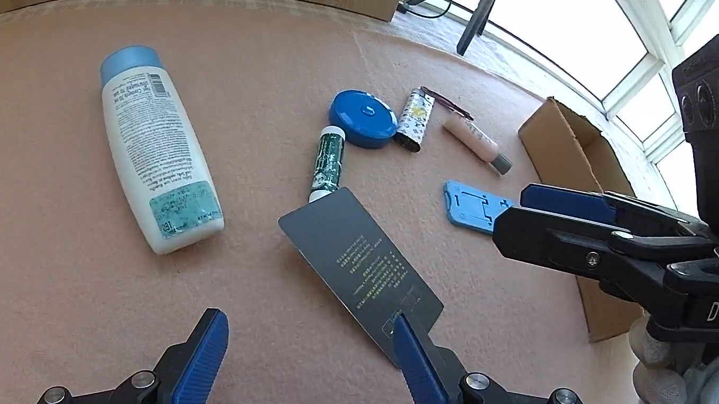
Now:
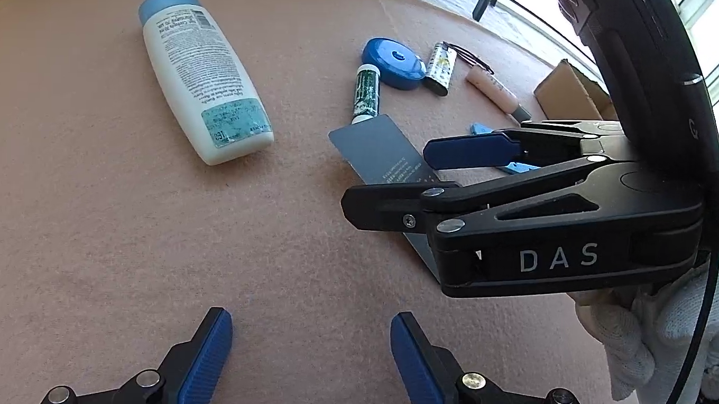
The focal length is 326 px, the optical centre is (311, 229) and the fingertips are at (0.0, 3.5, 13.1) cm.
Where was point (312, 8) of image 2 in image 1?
[281, 57]
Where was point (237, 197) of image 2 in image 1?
[188, 285]
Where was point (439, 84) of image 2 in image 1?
[411, 140]
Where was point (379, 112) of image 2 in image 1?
[338, 185]
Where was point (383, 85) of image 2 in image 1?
[349, 147]
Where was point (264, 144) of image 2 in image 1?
[213, 231]
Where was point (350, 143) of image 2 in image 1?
[301, 229]
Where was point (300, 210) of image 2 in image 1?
[251, 297]
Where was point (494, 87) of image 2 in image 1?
[472, 136]
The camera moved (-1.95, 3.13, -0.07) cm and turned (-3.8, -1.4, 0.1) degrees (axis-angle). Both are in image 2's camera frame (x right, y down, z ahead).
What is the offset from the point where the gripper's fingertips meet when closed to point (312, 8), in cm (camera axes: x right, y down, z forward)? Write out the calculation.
Same point in image 1: (281, 57)
Lens distortion: too large to triangulate
Depth by eye ≈ 23.6 cm
Right of the camera ≈ 0.1 cm
Down from the camera ≈ -19.2 cm
Offset = (right, down, depth) - fingertips = (0.1, -19.2, 23.6) - (0.0, 3.5, 13.1) = (0.1, -22.7, 10.5) cm
Between the fingers? no
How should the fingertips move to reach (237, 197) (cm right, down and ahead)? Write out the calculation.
Same point in image 1: (188, 285)
Lens distortion: small
With the camera's turn undone = (188, 285) rotated by (3.8, 1.4, -0.1) degrees = (198, 263)
Disparity in y = 263 - 197 = 66 px
Pixels from centre = 263 - 229 = 34 px
Depth = (focal length * move down - pixels from centre * move ahead) / disparity = (326 * 3.13 - 34 * (-0.07)) / 66 = (1020.38 - (-2.38)) / 66 = 1022.76 / 66 = 15.5 cm
Right of the camera = (x - centre x) * depth / focal length = (237 - 311) * 15.5 / 326 = -3.5 cm
Down from the camera = (y - centre y) * depth / focal length = (197 - 229) * 15.5 / 326 = -1.5 cm
Offset = (right, down, depth) - fingertips = (-3.5, -1.5, 15.5) - (0.0, 3.5, 13.1) = (-3.5, -5.0, 2.4) cm
Between the fingers? no
